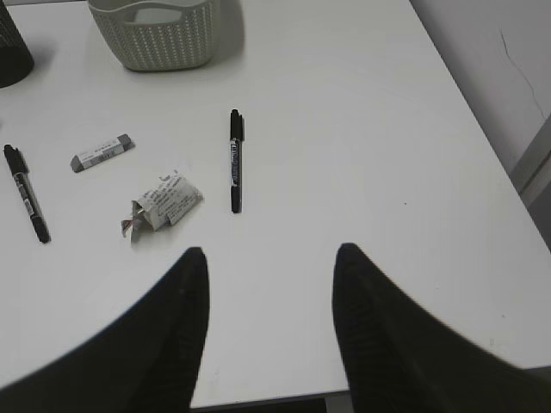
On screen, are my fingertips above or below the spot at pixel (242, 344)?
Above.

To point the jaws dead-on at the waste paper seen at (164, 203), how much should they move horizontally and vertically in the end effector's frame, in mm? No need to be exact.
92 mm to the left / 92 mm down.

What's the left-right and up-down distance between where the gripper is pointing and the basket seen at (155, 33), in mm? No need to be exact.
126 mm to the left / 37 mm up.

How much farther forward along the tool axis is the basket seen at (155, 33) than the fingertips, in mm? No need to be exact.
419 mm.

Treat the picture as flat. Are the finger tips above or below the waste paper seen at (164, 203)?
Below.

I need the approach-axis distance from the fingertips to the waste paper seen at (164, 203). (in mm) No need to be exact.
240 mm.

